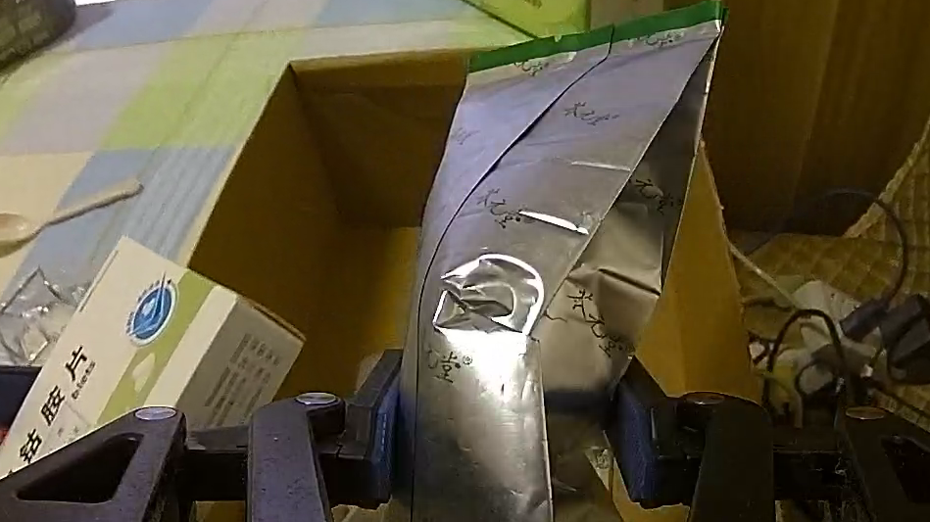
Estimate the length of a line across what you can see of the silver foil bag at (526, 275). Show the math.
Physical size ≈ 3.8 cm
Edge pixels: (420, 249), (652, 307)
Size in the image = √((652 − 420)² + (307 − 249)²) = 239 px
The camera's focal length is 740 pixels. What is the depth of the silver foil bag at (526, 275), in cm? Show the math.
Distance from the camera = focal length × physical size ÷ size in the image = 740 × 3.8 ÷ 239 = 11.8 cm
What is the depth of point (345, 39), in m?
0.655
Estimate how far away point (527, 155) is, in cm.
12.6
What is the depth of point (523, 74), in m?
0.150
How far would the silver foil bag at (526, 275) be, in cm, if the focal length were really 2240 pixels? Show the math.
Distance from the camera = focal length × physical size ÷ size in the image = 2240 × 3.8 ÷ 239 = 35.6 cm
